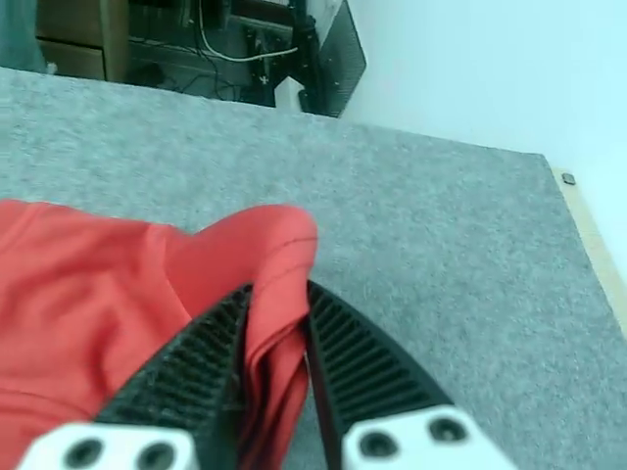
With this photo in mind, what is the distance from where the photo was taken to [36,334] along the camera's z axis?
9.10 inches

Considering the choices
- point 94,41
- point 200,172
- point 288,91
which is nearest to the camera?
point 200,172

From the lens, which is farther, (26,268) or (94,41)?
(94,41)

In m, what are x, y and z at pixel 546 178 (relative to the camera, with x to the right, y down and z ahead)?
(0.245, -0.053, 0.460)

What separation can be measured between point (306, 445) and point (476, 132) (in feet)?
1.691

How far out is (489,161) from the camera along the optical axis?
0.448 metres

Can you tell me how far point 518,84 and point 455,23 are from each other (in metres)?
0.197

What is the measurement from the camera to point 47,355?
227 mm

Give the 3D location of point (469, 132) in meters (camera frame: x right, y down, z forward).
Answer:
(0.235, -0.141, 0.649)

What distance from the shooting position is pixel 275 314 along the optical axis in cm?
11.9

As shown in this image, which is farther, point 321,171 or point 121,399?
point 321,171

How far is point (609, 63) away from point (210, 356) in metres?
0.524

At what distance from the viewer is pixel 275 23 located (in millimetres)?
1369

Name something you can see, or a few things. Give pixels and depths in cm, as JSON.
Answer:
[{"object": "red shirt", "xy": [89, 295], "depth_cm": 24.6}]

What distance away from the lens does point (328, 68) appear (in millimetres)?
1192

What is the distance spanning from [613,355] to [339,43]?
974 mm

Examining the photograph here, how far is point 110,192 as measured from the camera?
1.033ft

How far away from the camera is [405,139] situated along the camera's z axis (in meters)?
0.428
